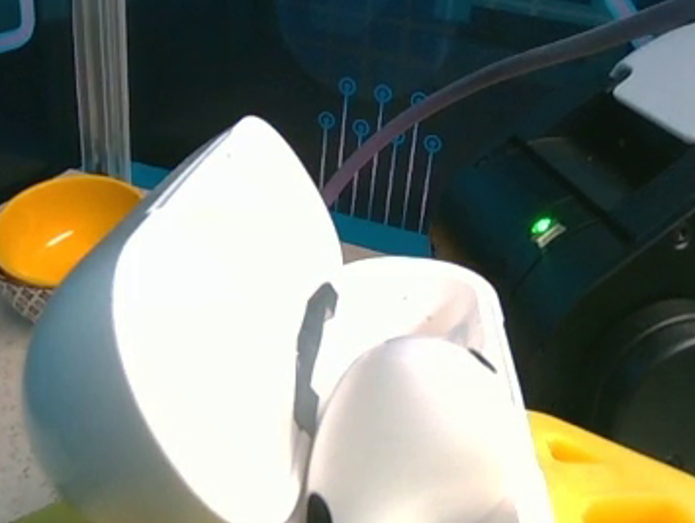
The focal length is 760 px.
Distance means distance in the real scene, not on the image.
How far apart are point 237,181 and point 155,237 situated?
0.051 ft

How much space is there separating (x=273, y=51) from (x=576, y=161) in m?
0.603

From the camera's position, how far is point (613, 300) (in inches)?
5.97

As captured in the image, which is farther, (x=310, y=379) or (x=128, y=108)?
(x=128, y=108)

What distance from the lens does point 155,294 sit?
0.202 ft

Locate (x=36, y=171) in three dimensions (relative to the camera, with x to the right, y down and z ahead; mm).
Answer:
(-316, -93, 784)

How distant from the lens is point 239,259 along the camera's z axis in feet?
0.240

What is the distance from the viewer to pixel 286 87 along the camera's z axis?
2.460ft

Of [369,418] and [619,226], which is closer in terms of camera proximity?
[369,418]

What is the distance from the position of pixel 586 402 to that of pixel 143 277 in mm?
118

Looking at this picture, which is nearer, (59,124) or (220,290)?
(220,290)

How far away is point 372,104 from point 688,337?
0.603 metres

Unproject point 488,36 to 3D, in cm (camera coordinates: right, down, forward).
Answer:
(12.4, -19.9, 65.2)

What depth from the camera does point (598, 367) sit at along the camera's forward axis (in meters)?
0.153

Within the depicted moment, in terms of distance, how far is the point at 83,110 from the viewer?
2.670ft

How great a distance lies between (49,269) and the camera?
57.5 cm

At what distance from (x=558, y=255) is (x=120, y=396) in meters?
0.121

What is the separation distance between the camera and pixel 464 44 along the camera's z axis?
663mm

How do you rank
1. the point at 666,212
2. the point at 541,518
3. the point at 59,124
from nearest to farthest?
the point at 541,518 < the point at 666,212 < the point at 59,124

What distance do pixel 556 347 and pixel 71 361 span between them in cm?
11.4

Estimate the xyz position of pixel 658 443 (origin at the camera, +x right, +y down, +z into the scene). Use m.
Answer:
(0.063, 0.037, 0.156)

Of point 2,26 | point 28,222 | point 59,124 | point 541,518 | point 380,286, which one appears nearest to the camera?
point 541,518

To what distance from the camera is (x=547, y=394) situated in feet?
0.520
